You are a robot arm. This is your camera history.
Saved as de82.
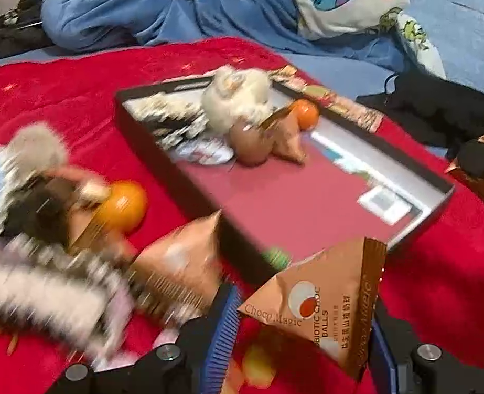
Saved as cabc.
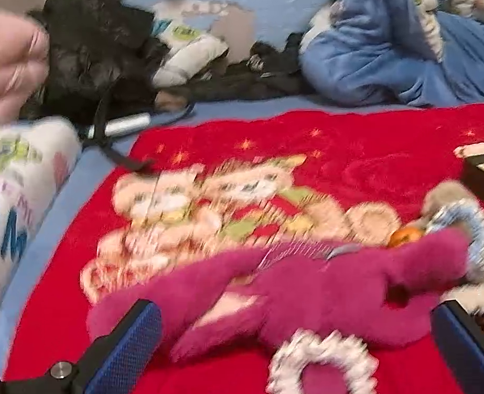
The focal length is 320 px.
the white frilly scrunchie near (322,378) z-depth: 16.5 cm.
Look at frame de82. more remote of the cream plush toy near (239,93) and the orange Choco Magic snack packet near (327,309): The cream plush toy.
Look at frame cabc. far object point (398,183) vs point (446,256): Point (398,183).
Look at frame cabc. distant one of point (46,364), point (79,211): Point (79,211).
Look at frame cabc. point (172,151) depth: 56.1 cm.
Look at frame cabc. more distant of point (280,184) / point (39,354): Point (280,184).
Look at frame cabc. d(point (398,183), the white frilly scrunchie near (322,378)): 31.5 cm.
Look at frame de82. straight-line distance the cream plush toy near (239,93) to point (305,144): 9.0 cm.
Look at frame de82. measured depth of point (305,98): 38.1 cm.
